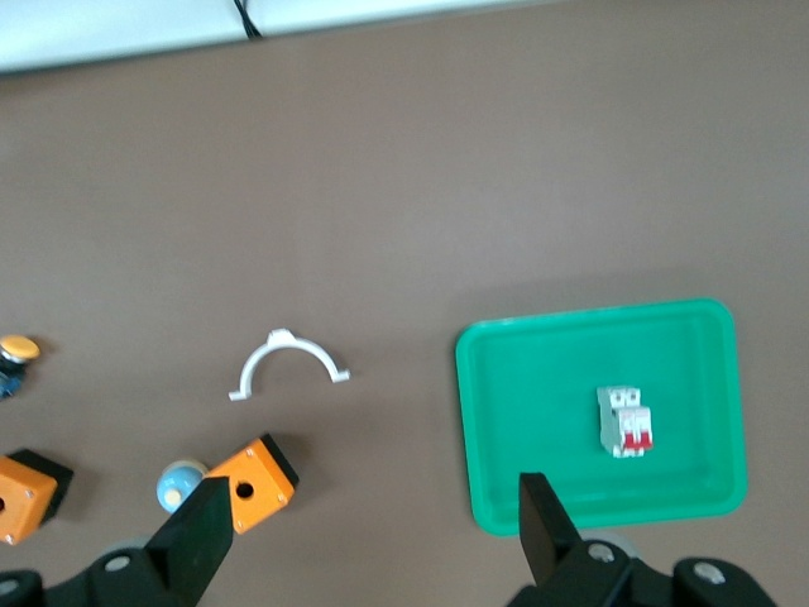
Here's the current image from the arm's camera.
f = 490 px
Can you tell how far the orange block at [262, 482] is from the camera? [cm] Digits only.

56.8

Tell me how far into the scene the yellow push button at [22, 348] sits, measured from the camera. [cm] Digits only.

62.0

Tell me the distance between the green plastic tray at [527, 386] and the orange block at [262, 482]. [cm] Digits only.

34.1

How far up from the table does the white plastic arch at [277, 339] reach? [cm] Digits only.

2.1

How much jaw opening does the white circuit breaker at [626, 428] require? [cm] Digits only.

5.8

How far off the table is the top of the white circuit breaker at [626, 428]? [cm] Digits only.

6.9

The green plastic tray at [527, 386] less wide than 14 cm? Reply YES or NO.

NO

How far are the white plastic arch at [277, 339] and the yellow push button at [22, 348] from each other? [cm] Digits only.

33.1

